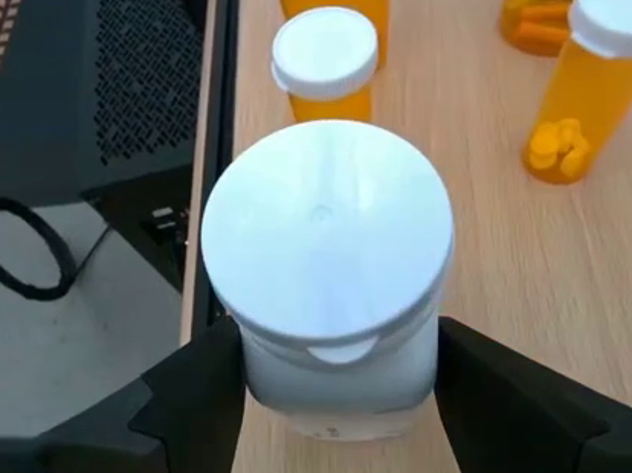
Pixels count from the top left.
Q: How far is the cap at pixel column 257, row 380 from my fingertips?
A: 24 mm.
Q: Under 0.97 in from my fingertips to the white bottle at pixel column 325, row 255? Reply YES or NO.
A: NO.
